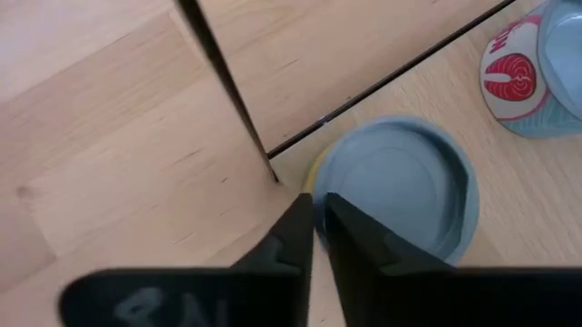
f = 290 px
Q1. Distance from the end of the fingers to the blue-lidded tin seen at (532, 57), please.
A1. Something like 10.9 cm.

